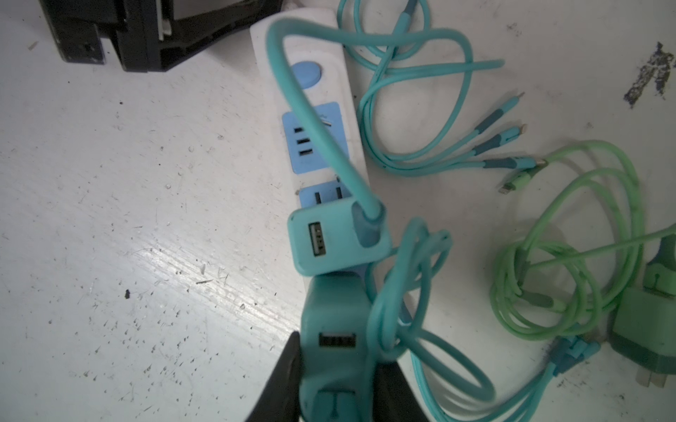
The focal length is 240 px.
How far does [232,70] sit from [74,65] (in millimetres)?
106

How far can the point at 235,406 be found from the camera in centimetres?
17.0

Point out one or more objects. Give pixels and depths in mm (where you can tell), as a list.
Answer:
- green cable (570, 256)
- white power strip (347, 120): 137 mm
- teal multi-head cable (428, 149)
- teal charger plug (334, 328): 70 mm

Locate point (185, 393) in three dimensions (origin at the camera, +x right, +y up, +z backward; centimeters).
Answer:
(-10.8, -12.4, -16.9)

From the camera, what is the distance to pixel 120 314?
0.17 m

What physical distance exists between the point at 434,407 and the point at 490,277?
9.6 centimetres

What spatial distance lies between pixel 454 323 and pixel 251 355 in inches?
5.83

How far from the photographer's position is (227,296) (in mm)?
167

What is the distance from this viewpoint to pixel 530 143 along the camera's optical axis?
169 mm

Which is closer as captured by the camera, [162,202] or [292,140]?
[292,140]

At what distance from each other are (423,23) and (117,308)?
28.4 centimetres

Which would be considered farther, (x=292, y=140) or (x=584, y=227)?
(x=584, y=227)

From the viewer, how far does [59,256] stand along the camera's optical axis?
0.538 ft

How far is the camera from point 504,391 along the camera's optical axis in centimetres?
17.4

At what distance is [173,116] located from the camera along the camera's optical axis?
0.533ft

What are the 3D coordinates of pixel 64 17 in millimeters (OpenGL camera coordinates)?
(-99, 64, -86)

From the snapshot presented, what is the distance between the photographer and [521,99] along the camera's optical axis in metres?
0.17
